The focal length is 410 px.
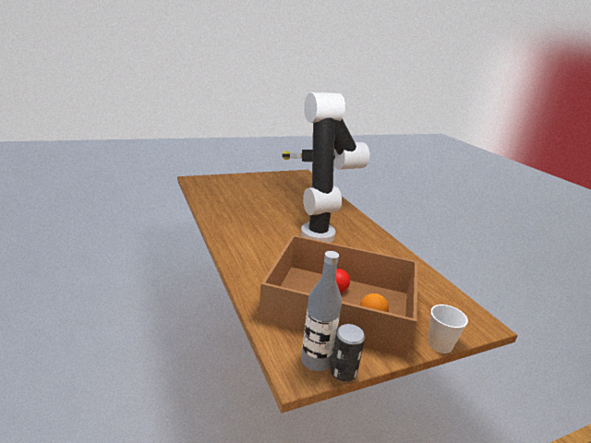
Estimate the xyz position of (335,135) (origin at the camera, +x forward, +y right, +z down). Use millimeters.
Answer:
(1471, 145, -312)

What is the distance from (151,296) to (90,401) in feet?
2.29

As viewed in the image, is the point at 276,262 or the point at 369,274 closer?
the point at 276,262

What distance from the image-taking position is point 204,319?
213.1 cm

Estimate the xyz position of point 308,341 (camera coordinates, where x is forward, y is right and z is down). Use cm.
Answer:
(94.6, 3.1, 27.8)

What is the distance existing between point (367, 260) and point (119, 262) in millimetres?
1824

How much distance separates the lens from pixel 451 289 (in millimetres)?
1341

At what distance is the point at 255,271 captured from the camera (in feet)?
4.37

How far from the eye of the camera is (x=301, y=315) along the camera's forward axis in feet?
3.51

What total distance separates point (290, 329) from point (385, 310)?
263mm

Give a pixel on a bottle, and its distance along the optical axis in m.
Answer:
[322,317], 0.902 m

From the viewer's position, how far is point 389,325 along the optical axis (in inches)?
39.73

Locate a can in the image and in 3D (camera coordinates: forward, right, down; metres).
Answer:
(347,353), at (0.907, 0.116, 0.293)

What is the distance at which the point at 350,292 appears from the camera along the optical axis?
1.27m

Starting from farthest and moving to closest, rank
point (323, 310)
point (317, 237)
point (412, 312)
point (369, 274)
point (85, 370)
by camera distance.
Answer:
point (85, 370) > point (317, 237) > point (369, 274) > point (412, 312) > point (323, 310)

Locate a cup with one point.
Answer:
[443,333]

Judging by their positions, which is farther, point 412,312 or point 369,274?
point 369,274

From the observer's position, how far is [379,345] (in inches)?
41.00

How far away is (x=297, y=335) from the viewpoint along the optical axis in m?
1.08

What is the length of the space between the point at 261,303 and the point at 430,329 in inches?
17.67
